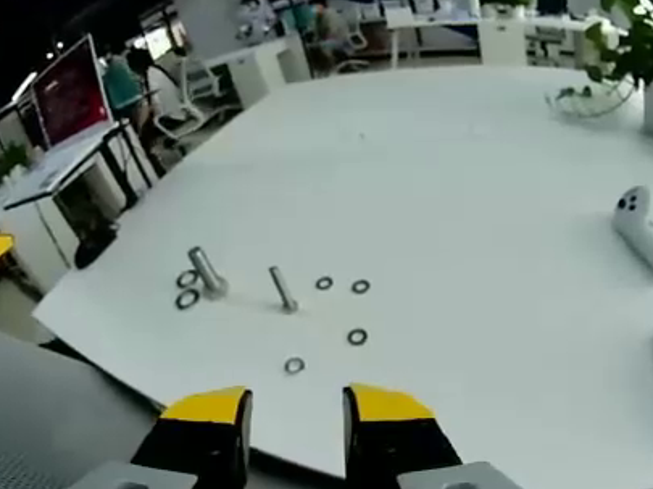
[request] Along the viewing direction, how far away is the spot at column 28, row 300 in millimeters? Reply in plain English.
[reply] Approximately 1910 millimetres.
[request] depth of the spot at column 336, row 354
Report lengths in millimeters. Reply in plain English.
[reply] Its depth is about 311 millimetres.
[request] Estimate how far from the lens the spot at column 426, row 83 is. Report lengths in millimeters. Reply in plain English.
[reply] The camera is 895 millimetres from the spot at column 426, row 83.
[request] Given the spot at column 302, row 271 and the spot at column 52, row 210, return the one closer to the camera. Reply in plain English.
[reply] The spot at column 302, row 271 is closer to the camera.
[request] Which of the spot at column 78, row 55 and the spot at column 20, row 376 is the camera farther from? Reply in plain English.
[reply] It would be the spot at column 78, row 55.
[request] Estimate the true distance between the spot at column 28, row 300 and the spot at column 20, row 376. Report lengths in millimeters. Reply in plain English.
[reply] It's about 2650 millimetres.
[request] What's the spatial distance between the spot at column 52, row 210 and the spot at column 78, row 55 in millimeters? Reply in plain English.
[reply] About 1366 millimetres.
